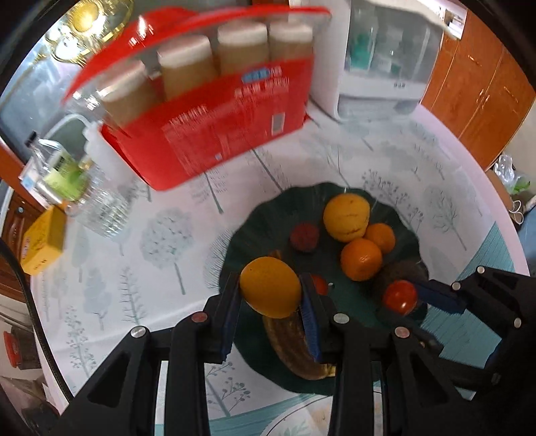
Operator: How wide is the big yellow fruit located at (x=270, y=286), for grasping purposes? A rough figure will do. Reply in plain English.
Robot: Edge to edge, the big yellow fruit located at (x=270, y=286) spans 4 cm.
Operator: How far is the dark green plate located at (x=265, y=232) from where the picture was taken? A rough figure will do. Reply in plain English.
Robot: From where the picture was taken, the dark green plate located at (x=265, y=232) is about 23 cm away.
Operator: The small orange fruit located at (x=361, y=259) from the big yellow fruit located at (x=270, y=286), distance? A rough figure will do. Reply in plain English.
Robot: The actual distance between the small orange fruit located at (x=361, y=259) and the big yellow fruit located at (x=270, y=286) is close to 12 cm.
